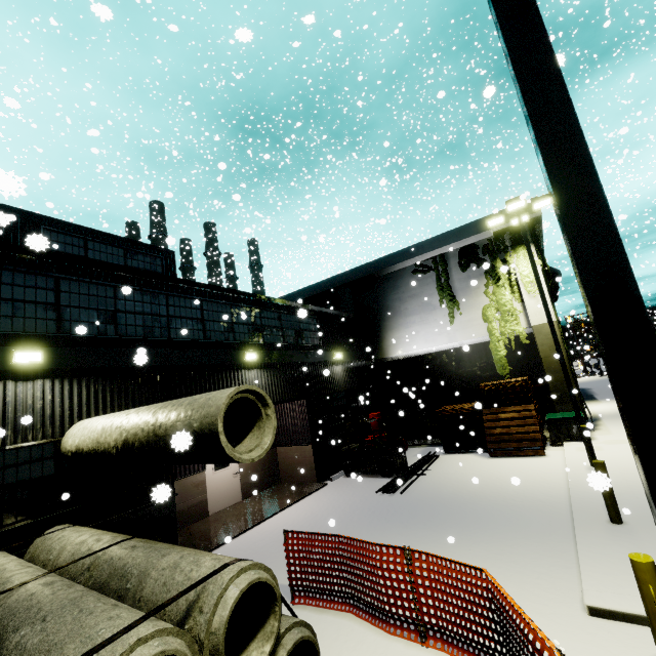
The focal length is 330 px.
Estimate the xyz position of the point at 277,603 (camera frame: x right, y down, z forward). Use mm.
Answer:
(-585, 3173, 3781)

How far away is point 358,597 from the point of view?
17.2 ft

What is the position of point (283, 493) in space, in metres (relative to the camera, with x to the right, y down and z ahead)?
(-1.72, 6.40, 12.69)

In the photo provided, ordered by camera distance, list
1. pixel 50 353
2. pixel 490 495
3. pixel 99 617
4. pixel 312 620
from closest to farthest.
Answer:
pixel 99 617
pixel 312 620
pixel 50 353
pixel 490 495

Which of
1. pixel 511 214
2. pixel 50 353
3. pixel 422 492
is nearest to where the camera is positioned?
pixel 50 353

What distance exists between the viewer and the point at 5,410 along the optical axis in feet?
21.2

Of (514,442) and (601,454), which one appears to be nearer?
(601,454)

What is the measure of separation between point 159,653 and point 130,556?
2320 mm

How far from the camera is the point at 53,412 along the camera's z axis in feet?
23.2

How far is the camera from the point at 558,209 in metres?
1.60

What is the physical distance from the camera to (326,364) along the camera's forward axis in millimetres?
15977

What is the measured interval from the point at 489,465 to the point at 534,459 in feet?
5.27

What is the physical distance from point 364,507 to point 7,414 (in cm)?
905

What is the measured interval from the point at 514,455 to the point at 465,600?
1018 cm

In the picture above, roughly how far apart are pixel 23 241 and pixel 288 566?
37.9 feet

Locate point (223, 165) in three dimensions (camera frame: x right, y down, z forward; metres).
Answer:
(-2.19, -3.41, 6.89)

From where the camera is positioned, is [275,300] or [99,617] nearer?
[99,617]

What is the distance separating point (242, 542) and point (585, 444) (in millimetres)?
10480

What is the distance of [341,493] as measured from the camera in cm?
1174

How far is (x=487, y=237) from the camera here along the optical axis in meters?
17.1

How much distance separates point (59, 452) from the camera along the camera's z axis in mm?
7090

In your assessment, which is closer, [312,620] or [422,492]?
[312,620]

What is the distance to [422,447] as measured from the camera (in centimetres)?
1719
